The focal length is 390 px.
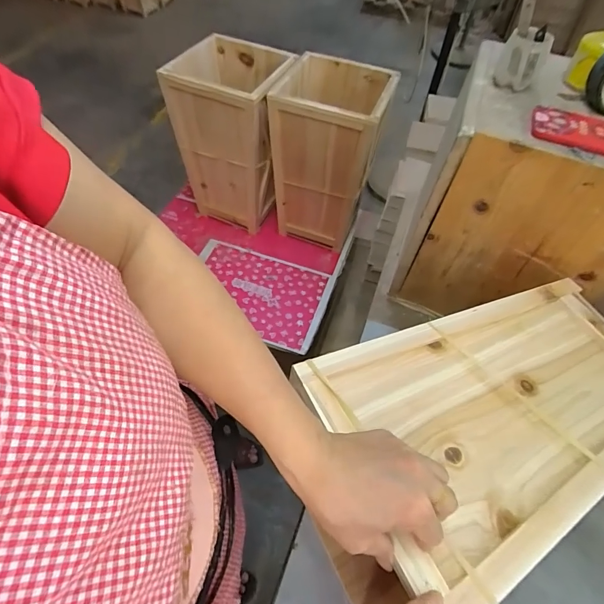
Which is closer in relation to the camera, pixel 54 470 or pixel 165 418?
pixel 54 470

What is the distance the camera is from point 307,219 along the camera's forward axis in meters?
1.12

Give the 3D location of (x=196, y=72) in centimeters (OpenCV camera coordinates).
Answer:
(-29.3, -63.6, 107.3)

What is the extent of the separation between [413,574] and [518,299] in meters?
0.38

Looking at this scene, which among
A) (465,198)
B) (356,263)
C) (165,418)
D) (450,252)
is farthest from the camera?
(356,263)

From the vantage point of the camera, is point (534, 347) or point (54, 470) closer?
point (54, 470)

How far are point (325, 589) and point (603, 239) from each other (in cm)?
59.6

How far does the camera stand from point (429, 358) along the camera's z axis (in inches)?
17.90

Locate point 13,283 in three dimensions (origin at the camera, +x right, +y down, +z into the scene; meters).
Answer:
(-0.108, -0.007, 0.145)

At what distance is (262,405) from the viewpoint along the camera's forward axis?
0.28m

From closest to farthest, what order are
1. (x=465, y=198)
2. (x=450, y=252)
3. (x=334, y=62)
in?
(x=465, y=198) → (x=450, y=252) → (x=334, y=62)

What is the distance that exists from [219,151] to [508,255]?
739 mm

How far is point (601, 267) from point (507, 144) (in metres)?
0.24

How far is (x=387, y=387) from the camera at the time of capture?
1.385 ft

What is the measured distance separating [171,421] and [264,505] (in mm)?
1100

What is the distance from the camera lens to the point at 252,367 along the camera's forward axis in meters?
0.29

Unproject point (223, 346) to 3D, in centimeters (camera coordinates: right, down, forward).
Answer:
(-5.7, 3.3, 28.4)

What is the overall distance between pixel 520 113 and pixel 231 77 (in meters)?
0.81

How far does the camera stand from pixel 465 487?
0.37 metres

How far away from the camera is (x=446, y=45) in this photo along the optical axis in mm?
1571

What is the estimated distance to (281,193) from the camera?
1057 millimetres

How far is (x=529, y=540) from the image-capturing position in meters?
0.34
